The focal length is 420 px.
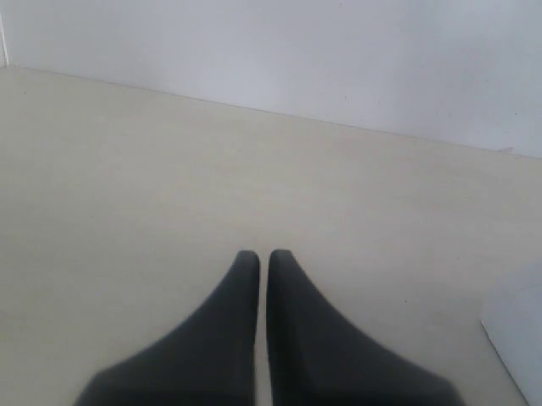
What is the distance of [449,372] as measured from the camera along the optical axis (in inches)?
12.70

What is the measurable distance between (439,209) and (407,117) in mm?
212

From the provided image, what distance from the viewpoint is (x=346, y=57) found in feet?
2.08

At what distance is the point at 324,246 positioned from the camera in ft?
1.41

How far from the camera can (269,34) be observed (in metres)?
0.63

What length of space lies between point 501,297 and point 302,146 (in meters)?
0.32

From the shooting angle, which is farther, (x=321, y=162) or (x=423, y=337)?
(x=321, y=162)

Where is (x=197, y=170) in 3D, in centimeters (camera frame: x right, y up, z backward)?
(-8.9, 1.7, -51.8)

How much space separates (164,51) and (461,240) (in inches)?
19.97

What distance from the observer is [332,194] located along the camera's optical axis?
1.695 ft

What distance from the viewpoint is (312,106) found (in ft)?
2.25

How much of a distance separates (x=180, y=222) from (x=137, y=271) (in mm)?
78

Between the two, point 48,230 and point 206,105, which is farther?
point 206,105

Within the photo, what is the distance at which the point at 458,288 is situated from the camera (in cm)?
40.4

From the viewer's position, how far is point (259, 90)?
68.1 centimetres

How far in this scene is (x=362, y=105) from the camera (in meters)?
0.68

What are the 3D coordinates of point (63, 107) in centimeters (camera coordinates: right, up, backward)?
(-29.7, 11.0, -60.6)

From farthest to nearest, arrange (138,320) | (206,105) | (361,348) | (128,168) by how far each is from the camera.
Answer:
1. (206,105)
2. (128,168)
3. (138,320)
4. (361,348)

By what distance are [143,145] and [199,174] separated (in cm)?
9.9

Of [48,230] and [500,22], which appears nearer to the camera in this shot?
[48,230]

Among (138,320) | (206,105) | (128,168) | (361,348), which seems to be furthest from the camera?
(206,105)

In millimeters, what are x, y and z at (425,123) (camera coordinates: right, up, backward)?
(254, 98, -681)
